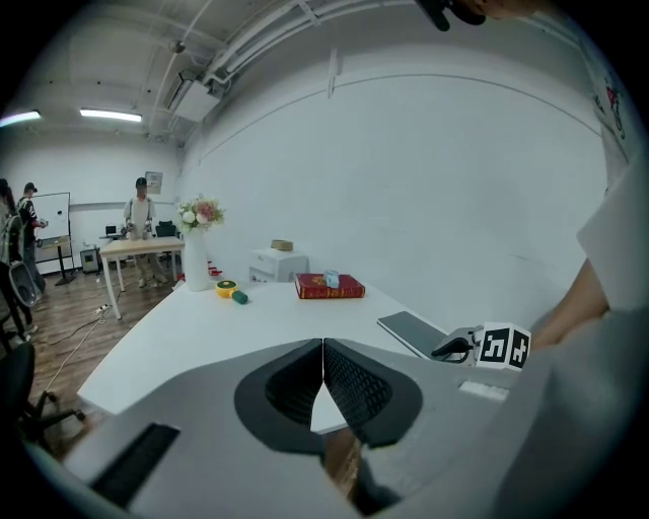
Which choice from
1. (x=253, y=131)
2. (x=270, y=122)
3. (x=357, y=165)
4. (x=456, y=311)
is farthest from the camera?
(x=253, y=131)

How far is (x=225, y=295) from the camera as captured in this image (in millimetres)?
478

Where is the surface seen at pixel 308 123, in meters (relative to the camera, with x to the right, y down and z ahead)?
(-0.129, -1.072, 0.952)

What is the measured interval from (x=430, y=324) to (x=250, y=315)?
1.916 ft

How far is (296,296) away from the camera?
58.6cm

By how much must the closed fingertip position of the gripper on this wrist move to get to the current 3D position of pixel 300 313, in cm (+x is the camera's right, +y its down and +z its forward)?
(-8.6, 11.4, 35.8)

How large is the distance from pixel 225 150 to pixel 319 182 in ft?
5.62

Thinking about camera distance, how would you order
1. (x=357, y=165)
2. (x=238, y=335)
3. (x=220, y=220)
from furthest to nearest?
(x=357, y=165)
(x=220, y=220)
(x=238, y=335)

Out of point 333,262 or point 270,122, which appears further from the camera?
point 270,122

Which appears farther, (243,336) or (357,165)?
(357,165)

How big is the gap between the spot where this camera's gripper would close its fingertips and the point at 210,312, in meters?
0.46

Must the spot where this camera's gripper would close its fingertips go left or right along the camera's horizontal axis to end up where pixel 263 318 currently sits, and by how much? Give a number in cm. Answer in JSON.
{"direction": "left", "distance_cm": 19.0}

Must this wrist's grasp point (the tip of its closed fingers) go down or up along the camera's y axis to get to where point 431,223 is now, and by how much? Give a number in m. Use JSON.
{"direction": "up", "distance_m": 0.248}

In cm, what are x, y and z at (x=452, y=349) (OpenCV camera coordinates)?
(28.6, 19.9, 25.8)

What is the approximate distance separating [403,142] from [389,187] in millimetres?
285

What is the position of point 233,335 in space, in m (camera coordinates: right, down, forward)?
(-0.226, 0.183, 0.325)

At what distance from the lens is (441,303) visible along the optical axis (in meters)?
0.70

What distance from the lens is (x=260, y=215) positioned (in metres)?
1.31

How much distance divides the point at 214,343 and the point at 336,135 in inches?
48.84

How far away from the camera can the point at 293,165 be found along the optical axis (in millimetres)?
1067

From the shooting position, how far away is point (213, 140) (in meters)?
1.78

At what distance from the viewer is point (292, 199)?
1107 mm

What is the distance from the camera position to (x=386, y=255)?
32.65 inches

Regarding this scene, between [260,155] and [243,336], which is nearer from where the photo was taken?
[243,336]

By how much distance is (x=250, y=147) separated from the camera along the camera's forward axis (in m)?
1.30

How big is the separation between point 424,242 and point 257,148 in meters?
1.67

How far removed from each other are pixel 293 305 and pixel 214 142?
2.91 metres
